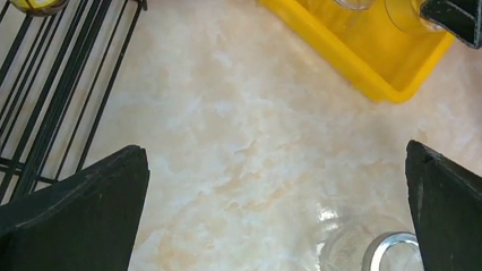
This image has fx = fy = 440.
**Question:** Give the lateral move that would center the gripper on the yellow tray located at (395, 75).
(A) 15.0 cm left
(B) 15.0 cm right
**Answer:** (B) 15.0 cm right

**Question:** I need to line up with the jar located at (370, 261). How far sideways?
(A) 8.3 cm right
(B) 8.3 cm left
**Answer:** (A) 8.3 cm right

**Question:** If I'm looking through this camera, how far away is the jar located at (370, 261)?
(A) 37.6 cm
(B) 55.0 cm
**Answer:** (A) 37.6 cm

**Question:** With 55 cm more along my pointing direction, would I still be short of the yellow tray located at (395, 75)?
(A) No
(B) Yes
**Answer:** (A) No

